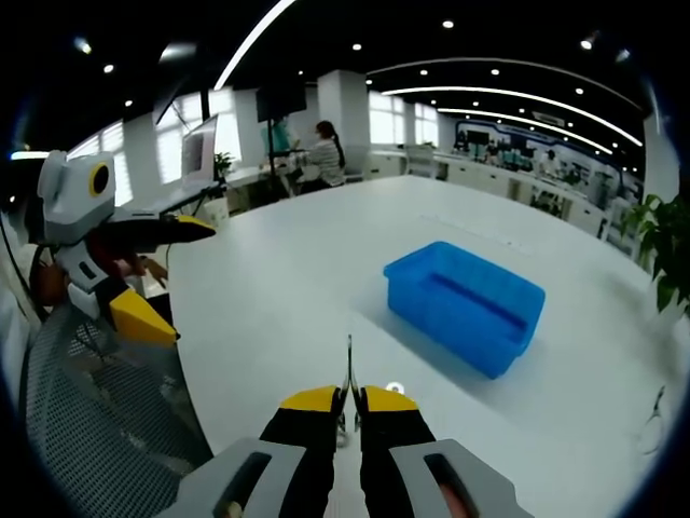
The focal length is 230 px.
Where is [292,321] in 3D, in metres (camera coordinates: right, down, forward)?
(-0.063, 0.052, 0.256)

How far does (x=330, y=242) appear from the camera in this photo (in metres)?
0.428

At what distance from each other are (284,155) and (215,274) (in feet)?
5.491

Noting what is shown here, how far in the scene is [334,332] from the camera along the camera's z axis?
23.9cm

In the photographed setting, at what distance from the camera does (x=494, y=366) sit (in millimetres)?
162

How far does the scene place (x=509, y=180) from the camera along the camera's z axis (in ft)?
6.145

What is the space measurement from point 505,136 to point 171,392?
20.355ft

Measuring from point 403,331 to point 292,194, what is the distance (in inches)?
91.13

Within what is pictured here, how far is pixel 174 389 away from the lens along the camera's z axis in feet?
0.556

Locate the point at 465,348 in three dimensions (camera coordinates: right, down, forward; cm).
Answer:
(11.0, 6.7, 18.7)

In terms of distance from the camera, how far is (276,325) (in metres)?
0.252

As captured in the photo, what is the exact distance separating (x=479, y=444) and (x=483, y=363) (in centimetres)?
7.6

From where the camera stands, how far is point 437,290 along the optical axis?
28.3 centimetres

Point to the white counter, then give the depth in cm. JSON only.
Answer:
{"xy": [281, 281], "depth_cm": 32.8}

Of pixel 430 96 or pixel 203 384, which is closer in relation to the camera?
pixel 203 384

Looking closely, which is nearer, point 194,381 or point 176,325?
point 194,381

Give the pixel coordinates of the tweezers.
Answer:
[348,373]

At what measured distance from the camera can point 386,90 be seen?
420.3 centimetres

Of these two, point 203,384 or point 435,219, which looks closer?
point 203,384
